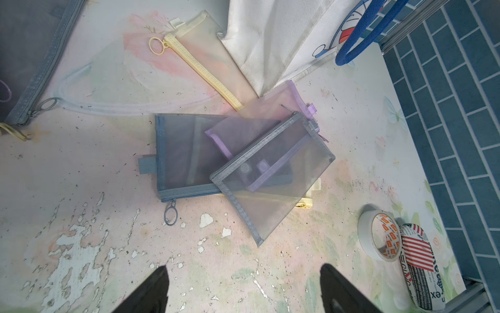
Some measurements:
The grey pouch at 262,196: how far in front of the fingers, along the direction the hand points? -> I'd say 17.4cm.
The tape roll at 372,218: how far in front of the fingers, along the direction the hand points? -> I'd say 20.6cm.
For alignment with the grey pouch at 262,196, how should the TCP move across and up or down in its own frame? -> Shift 3.0cm to the right and 8.1cm down.
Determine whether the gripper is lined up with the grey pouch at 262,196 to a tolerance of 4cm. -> No.
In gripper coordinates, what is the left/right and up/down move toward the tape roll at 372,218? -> You'd move 25.5cm to the right and 15.5cm down.
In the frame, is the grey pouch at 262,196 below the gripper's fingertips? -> No.
